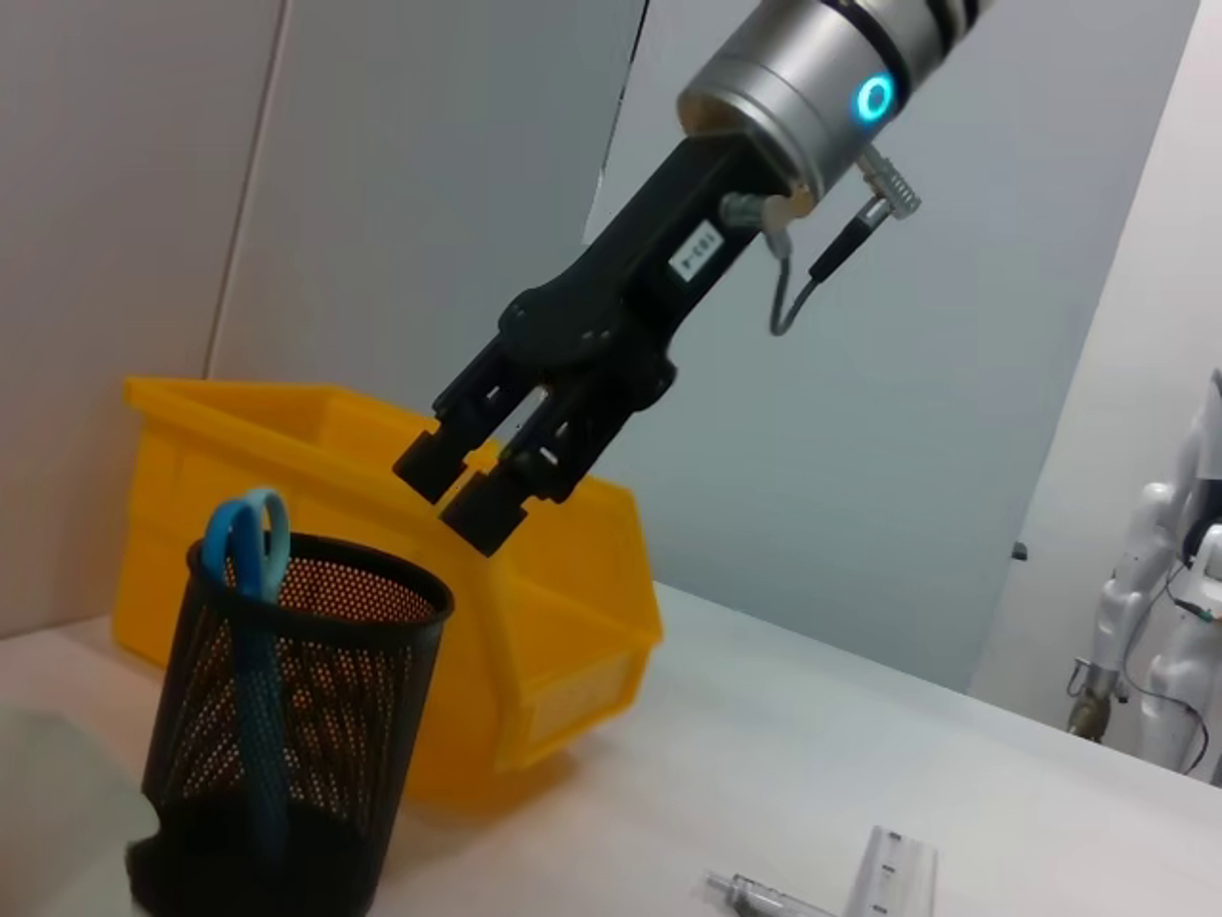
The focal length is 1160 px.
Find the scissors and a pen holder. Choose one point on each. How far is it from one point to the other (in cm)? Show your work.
Scissors: pixel (235, 535), depth ~ 35.8 cm
Pen holder: pixel (346, 644), depth ~ 33.1 cm
Gap in the image plane ~ 4.9 cm
Depth gap = 35.8 - 33.1 = 2.7 cm
Straight-line distance = sqrt(gap in the image plane**2 + depth gap**2) = sqrt(4.9**2 + 2.7**2) = 5.6 cm
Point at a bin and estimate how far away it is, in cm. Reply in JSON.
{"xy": [554, 629], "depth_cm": 55.4}
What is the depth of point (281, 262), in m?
0.591
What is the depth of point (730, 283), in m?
0.912
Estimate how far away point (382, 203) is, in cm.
65.5
